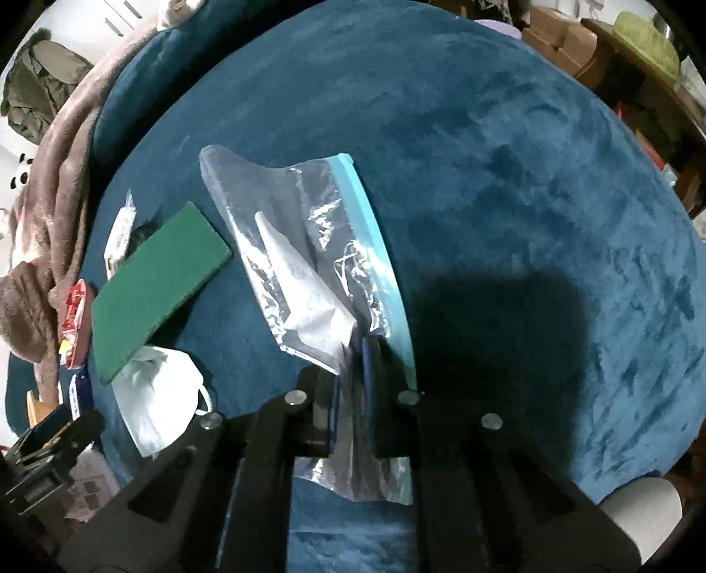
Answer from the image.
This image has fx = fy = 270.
Check: the point at (527,408) nearer than 20 centimetres to camera?
Yep

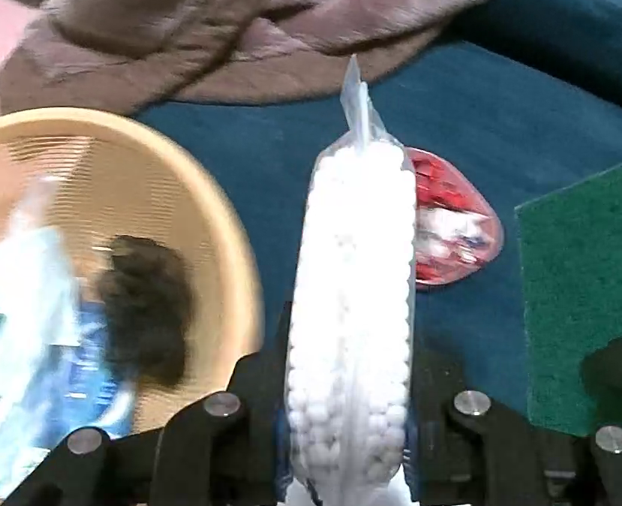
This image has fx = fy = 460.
Check: the point at (587,396) nearer than 9 centimetres to camera?
Nope

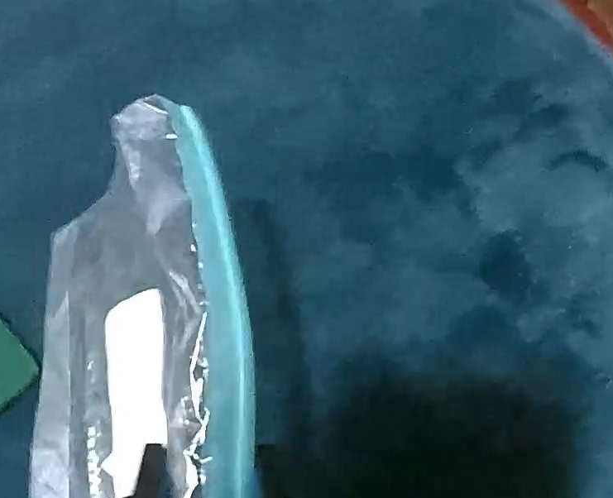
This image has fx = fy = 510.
Check: the point at (462,379) nearer than 8 centimetres to camera?
Nope

